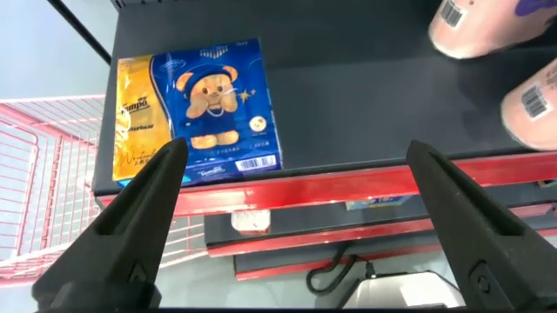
From where the picture was taken, point [291, 189] is about 12 inches away.
The 3D distance between point [240, 89] and point [552, 99] comes to 11 inches.
In this photo, of point [304, 271] and point [411, 77], the one closer to the camera is point [411, 77].
